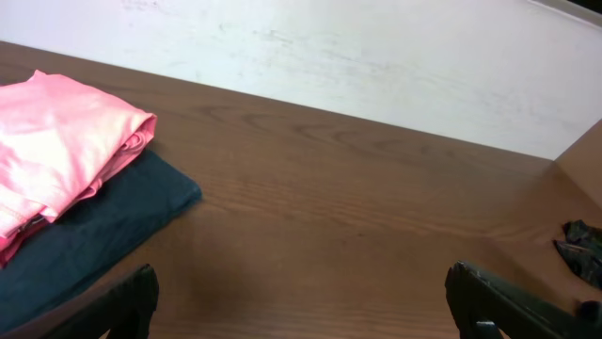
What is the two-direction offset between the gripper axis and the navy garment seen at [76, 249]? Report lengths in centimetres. left by 22.3 cm; down by 12.9 cm
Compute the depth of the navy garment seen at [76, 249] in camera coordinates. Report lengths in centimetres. approximately 29.8 cm
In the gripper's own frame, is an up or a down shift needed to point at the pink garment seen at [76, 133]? down
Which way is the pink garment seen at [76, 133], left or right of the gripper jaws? left
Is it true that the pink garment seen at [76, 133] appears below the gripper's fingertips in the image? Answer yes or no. no
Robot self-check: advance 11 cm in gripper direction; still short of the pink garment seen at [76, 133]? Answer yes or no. yes
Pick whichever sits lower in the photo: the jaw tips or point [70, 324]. point [70, 324]
